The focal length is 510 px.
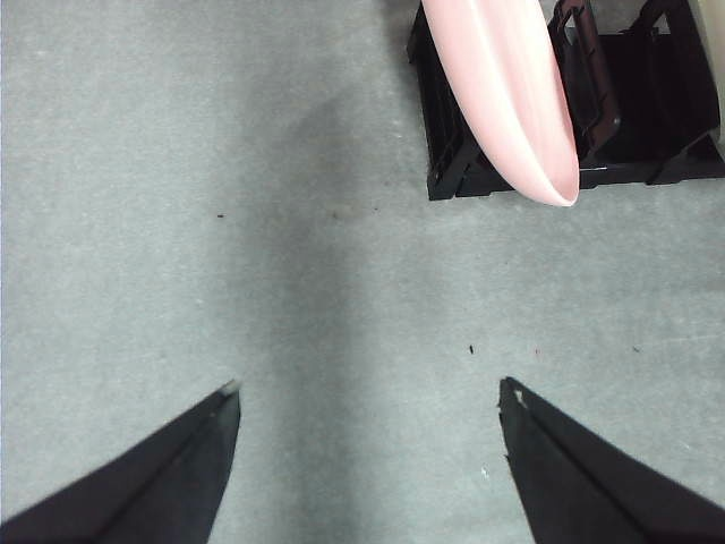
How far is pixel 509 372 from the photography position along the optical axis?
1.057 ft

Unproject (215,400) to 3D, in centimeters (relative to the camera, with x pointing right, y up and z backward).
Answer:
(-3.3, -2.8, -11.1)

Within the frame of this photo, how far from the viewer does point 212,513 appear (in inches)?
4.21

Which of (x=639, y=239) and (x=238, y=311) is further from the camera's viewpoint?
(x=639, y=239)

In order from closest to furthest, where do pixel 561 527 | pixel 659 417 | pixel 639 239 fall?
pixel 561 527 < pixel 659 417 < pixel 639 239

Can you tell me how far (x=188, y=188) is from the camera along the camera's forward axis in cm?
32.9

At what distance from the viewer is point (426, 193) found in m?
0.348

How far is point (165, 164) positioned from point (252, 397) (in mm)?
158

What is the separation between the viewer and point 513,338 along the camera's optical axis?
328mm

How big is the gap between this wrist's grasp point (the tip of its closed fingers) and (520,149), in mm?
154

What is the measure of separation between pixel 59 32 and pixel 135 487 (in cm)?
37.3

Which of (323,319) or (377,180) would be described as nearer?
(323,319)

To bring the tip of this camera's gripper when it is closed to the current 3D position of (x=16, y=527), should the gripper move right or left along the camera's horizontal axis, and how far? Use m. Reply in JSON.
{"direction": "left", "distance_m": 0.050}

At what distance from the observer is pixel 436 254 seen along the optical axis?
0.337 meters

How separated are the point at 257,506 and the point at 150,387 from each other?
0.091 metres

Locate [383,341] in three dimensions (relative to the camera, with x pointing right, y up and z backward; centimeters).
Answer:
(0.8, -4.3, -31.8)

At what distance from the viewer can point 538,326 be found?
1.089ft

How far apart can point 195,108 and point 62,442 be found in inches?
8.58

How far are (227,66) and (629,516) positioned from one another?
1.178ft

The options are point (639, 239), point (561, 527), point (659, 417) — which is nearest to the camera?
point (561, 527)

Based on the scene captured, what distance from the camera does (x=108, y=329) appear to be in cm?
30.2

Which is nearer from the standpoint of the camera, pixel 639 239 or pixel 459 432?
pixel 459 432

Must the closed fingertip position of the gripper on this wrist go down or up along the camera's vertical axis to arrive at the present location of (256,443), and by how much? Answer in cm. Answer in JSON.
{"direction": "down", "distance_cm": 6.8}

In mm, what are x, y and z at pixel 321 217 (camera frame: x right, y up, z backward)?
(-32, 36, -335)

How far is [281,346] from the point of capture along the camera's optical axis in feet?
1.019

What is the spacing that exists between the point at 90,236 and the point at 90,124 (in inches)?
3.01

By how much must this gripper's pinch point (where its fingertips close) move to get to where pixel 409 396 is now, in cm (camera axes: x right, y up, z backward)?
(2.2, -4.5, -18.9)
